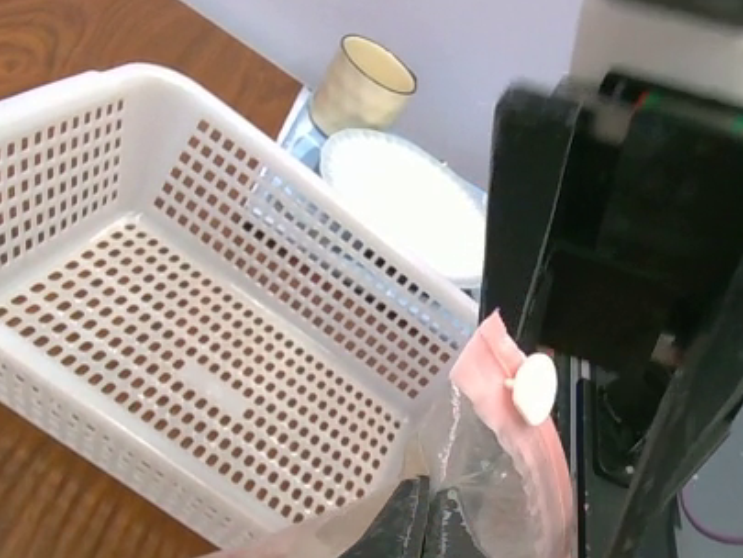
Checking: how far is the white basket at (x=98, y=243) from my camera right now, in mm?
Estimated at 499 mm.
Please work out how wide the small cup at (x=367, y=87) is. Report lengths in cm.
Somewhere near 8.3 cm.
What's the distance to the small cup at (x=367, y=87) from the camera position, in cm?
71.7 cm or so.
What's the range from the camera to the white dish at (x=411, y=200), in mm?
Its depth is about 748 mm.
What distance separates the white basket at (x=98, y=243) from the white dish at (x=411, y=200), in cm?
It's about 33.2 cm.
